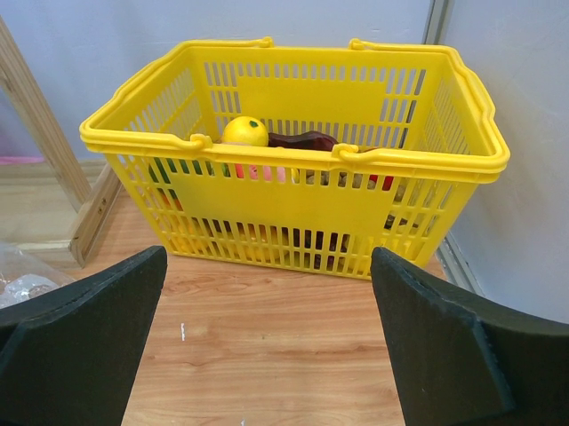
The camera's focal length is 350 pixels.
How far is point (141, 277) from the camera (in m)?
0.125
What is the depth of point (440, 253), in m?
0.584
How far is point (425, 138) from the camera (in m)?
0.560
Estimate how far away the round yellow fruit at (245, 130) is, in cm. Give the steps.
True size ≈ 7.3 cm
Edges: (225, 128), (267, 133)
Apparent size = √((267 − 225)² + (133 − 128)²) = 42 px
Depth = focal length × true size ÷ apparent size = 350 × 7.3 ÷ 42 = 60.8 cm
